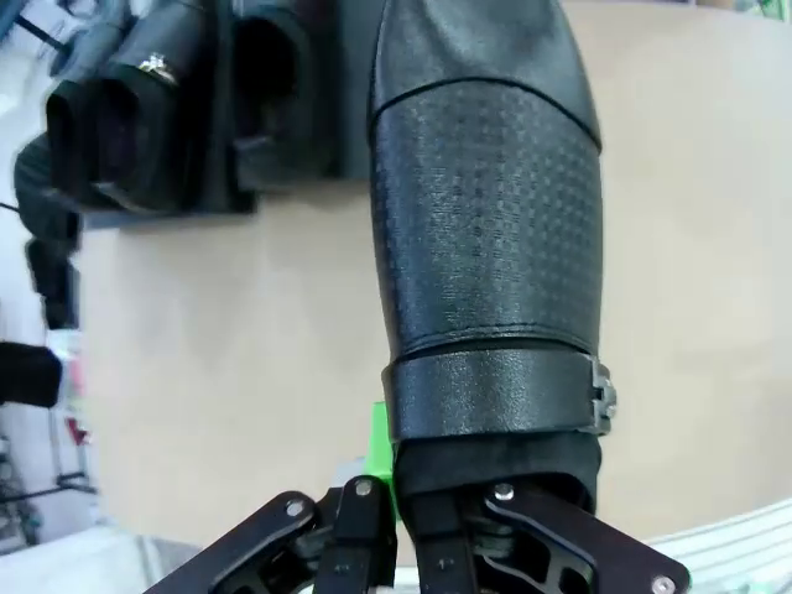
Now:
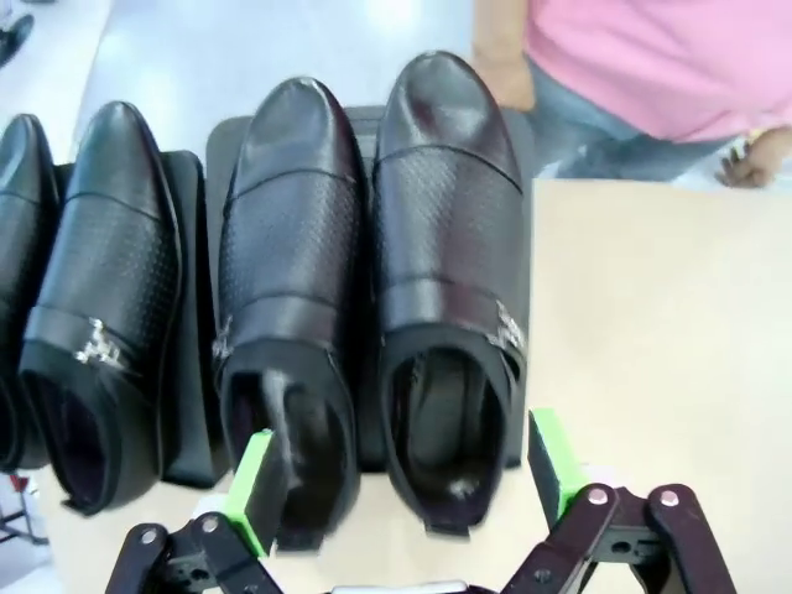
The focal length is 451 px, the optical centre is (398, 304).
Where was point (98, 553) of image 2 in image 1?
[119, 354]
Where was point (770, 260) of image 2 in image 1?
[713, 54]
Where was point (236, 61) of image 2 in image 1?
hidden
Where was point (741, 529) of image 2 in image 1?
[756, 303]
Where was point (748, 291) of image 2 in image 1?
[693, 74]
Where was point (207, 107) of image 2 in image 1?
hidden
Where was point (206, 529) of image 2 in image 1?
on the gripper
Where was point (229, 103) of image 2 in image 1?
hidden
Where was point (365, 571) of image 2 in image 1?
[355, 316]
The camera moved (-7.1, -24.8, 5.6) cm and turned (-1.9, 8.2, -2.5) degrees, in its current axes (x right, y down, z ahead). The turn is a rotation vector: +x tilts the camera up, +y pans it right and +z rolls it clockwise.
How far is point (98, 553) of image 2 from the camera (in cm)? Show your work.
Same point in image 1: (119, 354)
Lens distortion: too large to triangulate
Depth by eye ≈ 36.6 cm
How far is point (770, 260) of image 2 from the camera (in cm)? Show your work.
Same point in image 1: (713, 54)
Lens distortion: too large to triangulate
Depth by eye ≈ 36.7 cm
